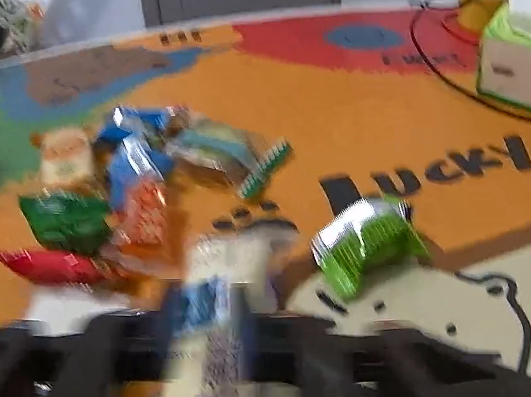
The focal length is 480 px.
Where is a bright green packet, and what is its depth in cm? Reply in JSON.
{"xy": [372, 245], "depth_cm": 21.5}
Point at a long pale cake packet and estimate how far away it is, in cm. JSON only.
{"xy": [223, 318], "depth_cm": 11.7}
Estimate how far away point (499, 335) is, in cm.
18.3
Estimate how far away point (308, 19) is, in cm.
56.8
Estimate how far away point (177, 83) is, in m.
0.449
